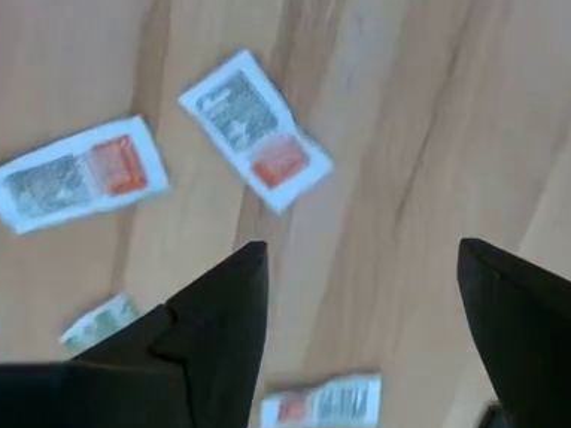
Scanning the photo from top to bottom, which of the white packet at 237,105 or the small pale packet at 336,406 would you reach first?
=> The white packet.
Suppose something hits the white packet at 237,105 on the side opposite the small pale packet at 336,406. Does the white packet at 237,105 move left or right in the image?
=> Right.
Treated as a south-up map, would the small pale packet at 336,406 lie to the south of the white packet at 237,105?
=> No.
